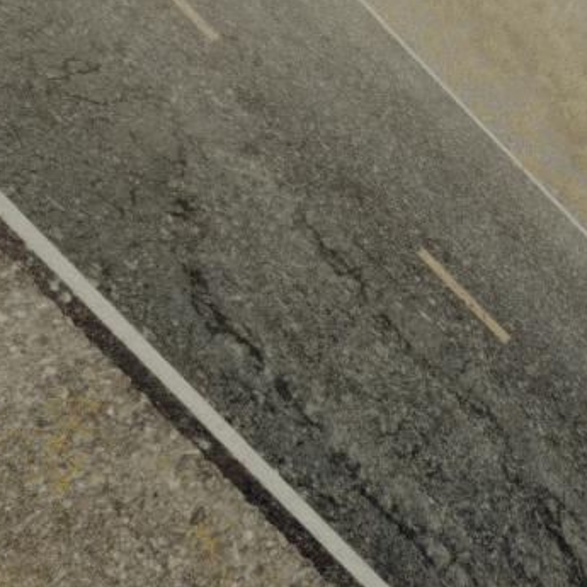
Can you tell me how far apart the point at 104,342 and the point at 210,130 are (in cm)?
301

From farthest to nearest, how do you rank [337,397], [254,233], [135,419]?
[254,233], [337,397], [135,419]

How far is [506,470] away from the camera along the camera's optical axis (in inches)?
248

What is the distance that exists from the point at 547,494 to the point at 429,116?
6196 millimetres

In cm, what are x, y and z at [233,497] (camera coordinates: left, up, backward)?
(52, -197, -544)

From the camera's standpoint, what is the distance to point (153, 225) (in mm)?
6305

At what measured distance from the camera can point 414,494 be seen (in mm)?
5840

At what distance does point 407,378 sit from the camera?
6.44m

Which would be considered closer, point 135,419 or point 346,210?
point 135,419

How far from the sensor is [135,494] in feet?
17.2

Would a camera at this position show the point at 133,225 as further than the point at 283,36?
No

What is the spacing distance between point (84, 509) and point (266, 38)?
667 cm

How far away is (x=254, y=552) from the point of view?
5283mm

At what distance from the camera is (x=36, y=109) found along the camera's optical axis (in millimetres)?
6484

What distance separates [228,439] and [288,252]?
7.59 feet

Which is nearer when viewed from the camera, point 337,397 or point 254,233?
point 337,397

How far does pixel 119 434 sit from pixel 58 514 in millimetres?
780

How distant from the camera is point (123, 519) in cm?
512

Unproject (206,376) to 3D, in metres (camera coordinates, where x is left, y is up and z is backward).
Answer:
(0.82, -0.84, -5.76)

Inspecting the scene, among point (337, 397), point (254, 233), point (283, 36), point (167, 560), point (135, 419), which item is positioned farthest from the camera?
point (283, 36)

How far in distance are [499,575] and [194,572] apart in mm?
3251

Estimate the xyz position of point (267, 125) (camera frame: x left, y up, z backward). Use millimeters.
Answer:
(281, 2269, -7499)

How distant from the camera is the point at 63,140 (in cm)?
642
